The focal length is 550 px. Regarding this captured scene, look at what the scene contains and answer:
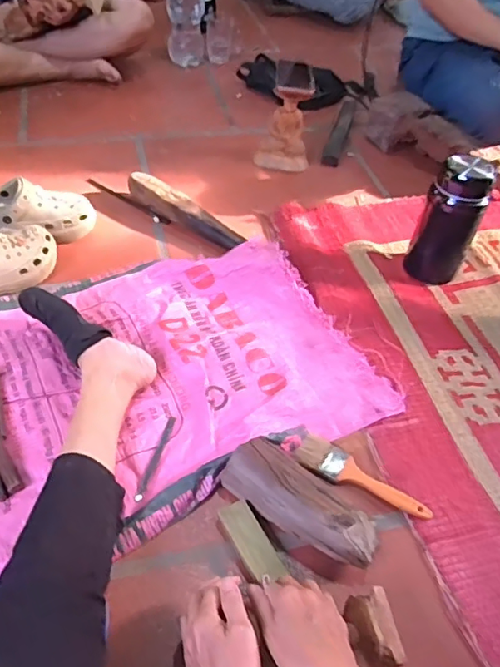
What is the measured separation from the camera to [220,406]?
779 millimetres

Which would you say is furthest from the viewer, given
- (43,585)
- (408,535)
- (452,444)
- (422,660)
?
(452,444)

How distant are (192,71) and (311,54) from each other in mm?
544

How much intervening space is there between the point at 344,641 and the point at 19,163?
114.3 centimetres

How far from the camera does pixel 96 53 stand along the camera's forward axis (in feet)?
4.70

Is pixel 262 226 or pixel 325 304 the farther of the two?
pixel 262 226

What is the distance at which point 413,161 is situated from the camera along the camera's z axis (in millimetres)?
1314

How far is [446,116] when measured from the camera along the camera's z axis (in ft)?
4.32

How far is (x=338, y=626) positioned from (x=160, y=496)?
0.855 ft

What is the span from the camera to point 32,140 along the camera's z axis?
1301mm

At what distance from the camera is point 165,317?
34.68 inches

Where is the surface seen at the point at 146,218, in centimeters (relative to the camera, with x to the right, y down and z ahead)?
(-21.1, -23.0, 110.0)

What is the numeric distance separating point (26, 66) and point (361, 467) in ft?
4.43

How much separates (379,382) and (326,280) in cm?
23.6

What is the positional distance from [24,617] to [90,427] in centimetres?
25.3

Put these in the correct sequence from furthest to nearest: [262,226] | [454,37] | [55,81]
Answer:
1. [55,81]
2. [454,37]
3. [262,226]

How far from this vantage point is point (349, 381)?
0.84m

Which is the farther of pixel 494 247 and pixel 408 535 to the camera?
pixel 494 247

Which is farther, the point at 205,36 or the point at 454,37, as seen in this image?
the point at 205,36

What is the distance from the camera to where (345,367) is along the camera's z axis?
0.85 meters

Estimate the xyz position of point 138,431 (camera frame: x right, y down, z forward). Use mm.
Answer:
(-156, 137, 745)

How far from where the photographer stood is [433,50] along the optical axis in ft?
4.42

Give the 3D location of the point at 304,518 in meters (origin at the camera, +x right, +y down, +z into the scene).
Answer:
(0.061, 0.217, 0.636)
